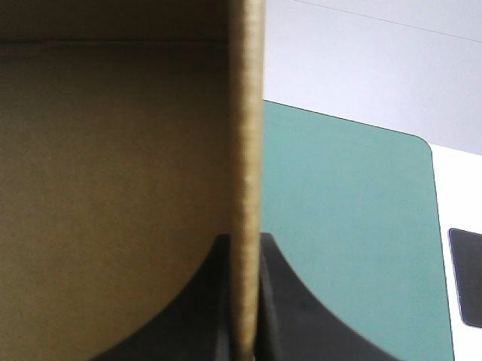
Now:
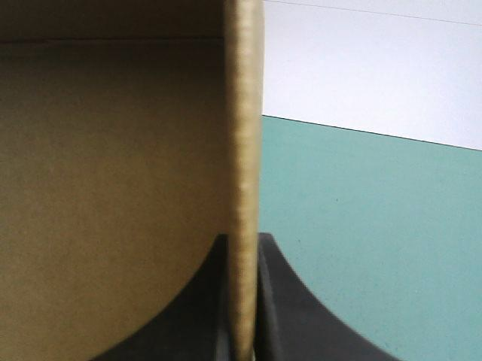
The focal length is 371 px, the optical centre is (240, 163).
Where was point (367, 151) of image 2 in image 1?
[285, 120]
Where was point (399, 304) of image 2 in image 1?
[293, 240]
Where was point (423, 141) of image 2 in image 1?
[332, 114]
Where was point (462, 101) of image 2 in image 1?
[366, 83]
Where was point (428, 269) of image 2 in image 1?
[320, 215]
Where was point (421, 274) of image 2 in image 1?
[314, 219]
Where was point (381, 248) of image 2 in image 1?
[285, 198]
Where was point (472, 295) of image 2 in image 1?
[352, 235]
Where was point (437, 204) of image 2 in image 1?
[335, 165]
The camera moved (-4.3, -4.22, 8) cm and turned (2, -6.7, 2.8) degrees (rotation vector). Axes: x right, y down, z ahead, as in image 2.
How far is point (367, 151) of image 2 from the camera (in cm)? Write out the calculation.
Match in image 1: (285, 120)
Lens distortion: small
Corrected for the turn = (285, 120) rotated by (-2, 6.7, -2.8) degrees = (328, 129)
Parallax in x = 328 - 367 = -39 px
Pixels from centre = 328 - 240 = 88 px
Depth = (focal length * move right - pixels from centre * move ahead) / parallax = (371 * (-4.3) - 88 * 8) / (-39) = (-1595.3 - 704) / (-39) = -2299.3 / (-39) = 59.0 cm
